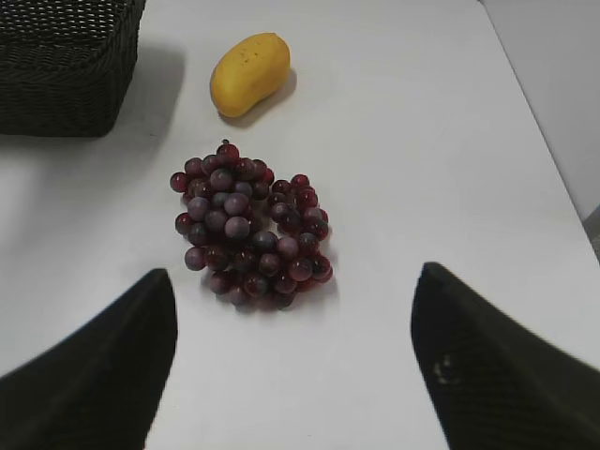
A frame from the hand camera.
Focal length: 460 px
nearer of pixel x=268, y=75 and pixel x=217, y=330 - Pixel x=217, y=330
pixel x=361, y=276 depth - 15 inches
pixel x=254, y=235 depth (from camera) - 14 inches
depth of pixel x=180, y=391 - 13 inches
lens-to-pixel x=470, y=274 distance - 15 inches
distance from pixel x=180, y=391 to pixel x=217, y=330 - 2 inches
pixel x=404, y=358 range from camera - 14 inches
